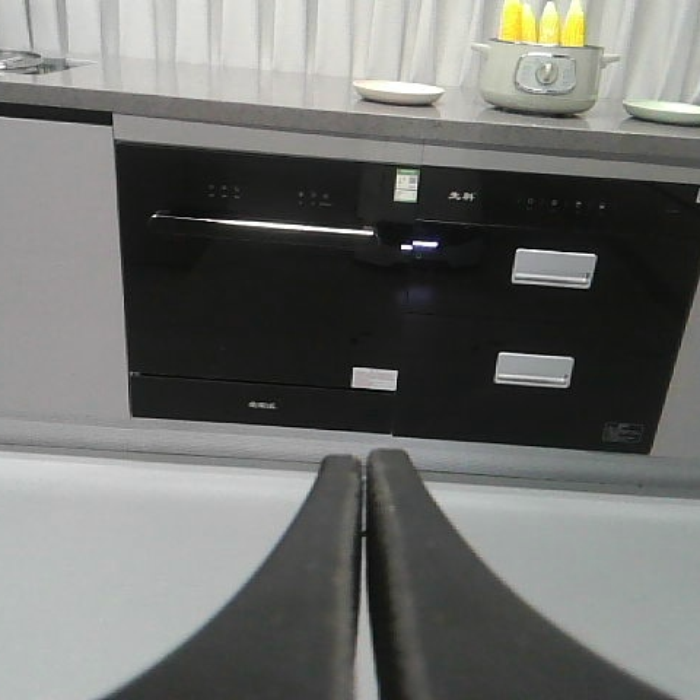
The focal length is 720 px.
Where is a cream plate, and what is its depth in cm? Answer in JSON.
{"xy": [385, 88], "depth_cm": 157.3}
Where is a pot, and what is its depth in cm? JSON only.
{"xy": [541, 79], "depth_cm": 141.6}
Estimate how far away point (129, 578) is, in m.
1.328
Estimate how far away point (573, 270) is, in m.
1.478
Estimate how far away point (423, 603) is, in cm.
7.4
